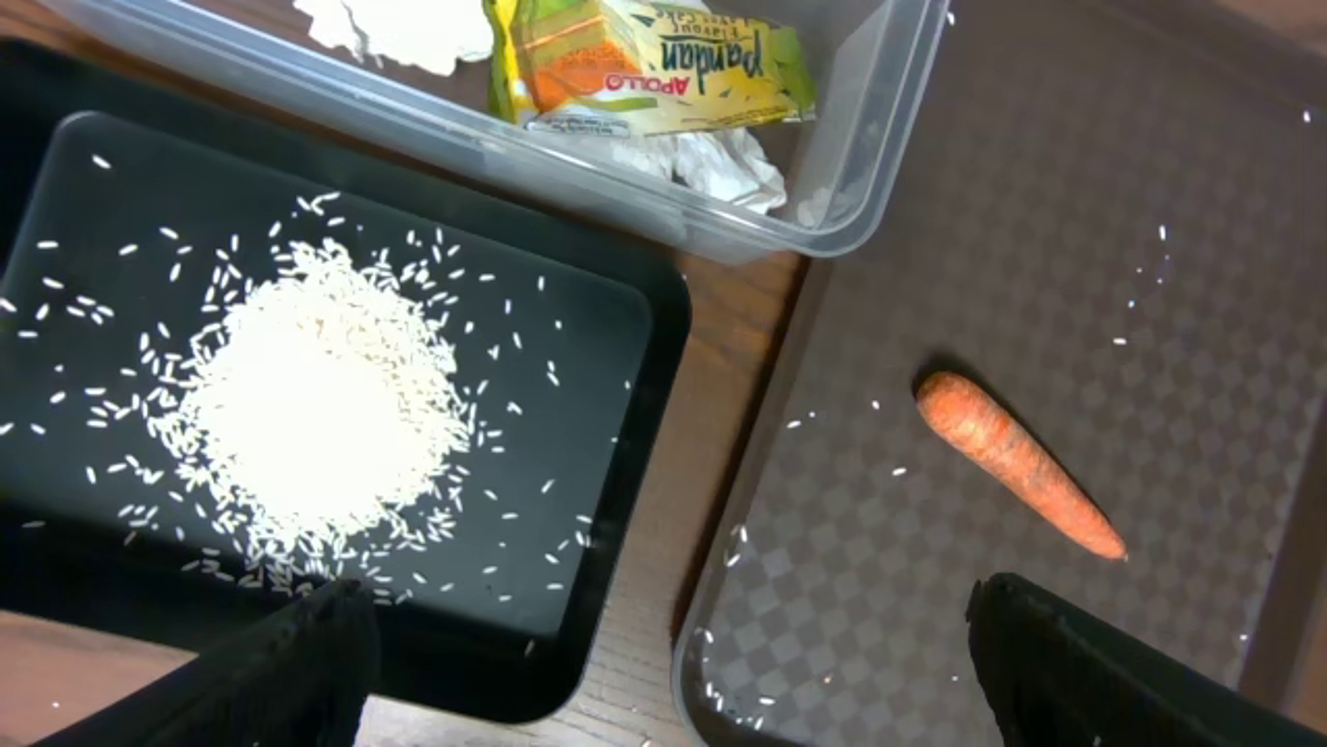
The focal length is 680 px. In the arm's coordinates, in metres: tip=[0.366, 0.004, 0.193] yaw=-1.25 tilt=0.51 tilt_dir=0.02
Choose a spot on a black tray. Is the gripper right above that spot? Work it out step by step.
Black tray: at (61, 187)
Going straight down, the gripper lands at: (592, 464)
Gap right in the image: about -0.210 m
Gap up in the image: about 0.110 m
Image right, in the arm's axes = (cos(yaw), sin(yaw)) = (cos(-1.25), sin(-1.25)) = (0.315, -0.949)
Image up, in the arm's axes = (-sin(yaw), cos(yaw)) = (0.949, 0.315)
Move = gap right * image right + gap up * image up = -0.210 * (0.315, -0.949) + 0.110 * (0.949, 0.315) = (0.038, 0.234) m
Goal = tip + move = (0.366, 0.004) + (0.038, 0.234) = (0.404, 0.238) m
Distance to move = sqrt(0.038^2 + 0.234^2) = 0.237 m
Lined up (within 0.02 m)? 0.237 >= 0.02, so no
